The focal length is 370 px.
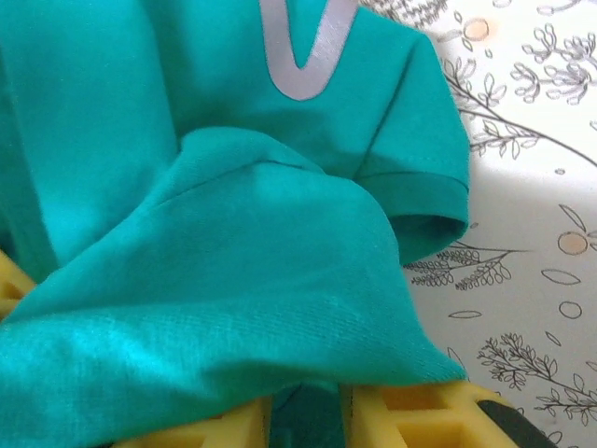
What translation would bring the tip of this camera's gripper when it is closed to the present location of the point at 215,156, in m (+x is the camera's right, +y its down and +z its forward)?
(-0.023, -0.053, 0.001)

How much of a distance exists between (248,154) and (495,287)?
100 millimetres

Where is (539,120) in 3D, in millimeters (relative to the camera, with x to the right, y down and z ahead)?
(88, -38, 132)

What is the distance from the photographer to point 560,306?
0.405 feet

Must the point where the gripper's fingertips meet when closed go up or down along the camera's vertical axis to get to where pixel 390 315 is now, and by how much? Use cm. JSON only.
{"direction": "up", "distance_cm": 1.8}

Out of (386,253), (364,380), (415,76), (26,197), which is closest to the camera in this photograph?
(364,380)

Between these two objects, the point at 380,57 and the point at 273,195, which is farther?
the point at 380,57

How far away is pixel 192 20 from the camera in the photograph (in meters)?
0.130

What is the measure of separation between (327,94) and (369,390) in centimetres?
11.1

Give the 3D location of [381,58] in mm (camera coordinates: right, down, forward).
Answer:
(30, -62, 137)

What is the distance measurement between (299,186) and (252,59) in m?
0.074

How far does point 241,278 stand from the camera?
0.078 m

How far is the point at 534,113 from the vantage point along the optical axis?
0.437 ft

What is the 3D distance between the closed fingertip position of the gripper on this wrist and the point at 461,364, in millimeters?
71

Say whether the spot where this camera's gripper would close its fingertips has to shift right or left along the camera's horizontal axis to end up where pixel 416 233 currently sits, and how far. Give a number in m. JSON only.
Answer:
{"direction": "right", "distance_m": 0.042}

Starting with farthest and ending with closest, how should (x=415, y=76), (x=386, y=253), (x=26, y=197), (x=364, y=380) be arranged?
(x=415, y=76) > (x=26, y=197) > (x=386, y=253) > (x=364, y=380)

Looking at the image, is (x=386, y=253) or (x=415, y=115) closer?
(x=386, y=253)

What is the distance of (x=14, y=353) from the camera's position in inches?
2.13

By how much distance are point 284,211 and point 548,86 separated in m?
0.114

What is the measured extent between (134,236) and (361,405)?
0.057 meters

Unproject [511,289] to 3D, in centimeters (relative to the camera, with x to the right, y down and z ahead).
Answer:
(7.5, 2.4, 12.9)

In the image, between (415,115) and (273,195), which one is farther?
(415,115)

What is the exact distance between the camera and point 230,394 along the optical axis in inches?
2.40

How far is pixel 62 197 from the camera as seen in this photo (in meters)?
0.105

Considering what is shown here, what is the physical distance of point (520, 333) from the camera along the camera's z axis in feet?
0.414

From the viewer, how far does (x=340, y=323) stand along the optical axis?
63mm

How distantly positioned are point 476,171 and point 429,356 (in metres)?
0.093
